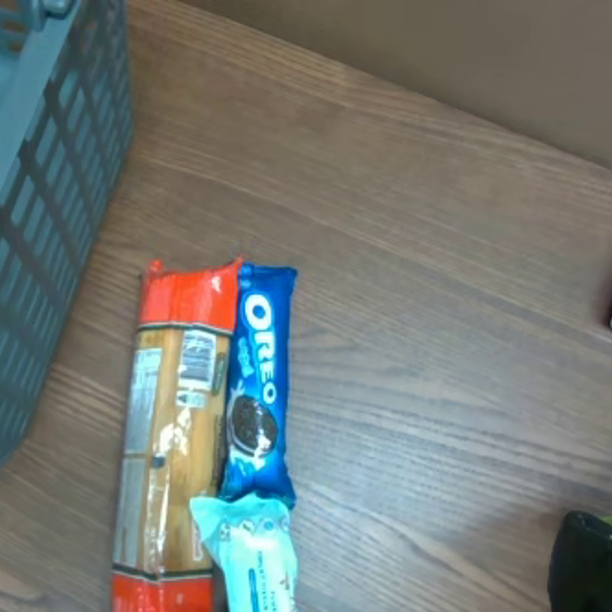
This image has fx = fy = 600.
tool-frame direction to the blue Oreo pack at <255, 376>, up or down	down
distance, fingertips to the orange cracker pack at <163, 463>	343 millimetres
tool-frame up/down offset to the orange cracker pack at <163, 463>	down: 201 millimetres
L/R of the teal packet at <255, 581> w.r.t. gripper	right
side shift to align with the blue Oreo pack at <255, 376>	right: 20 millimetres
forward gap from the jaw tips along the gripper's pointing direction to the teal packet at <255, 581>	225 millimetres
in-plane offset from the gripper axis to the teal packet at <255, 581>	right: 19 millimetres and down: 265 millimetres
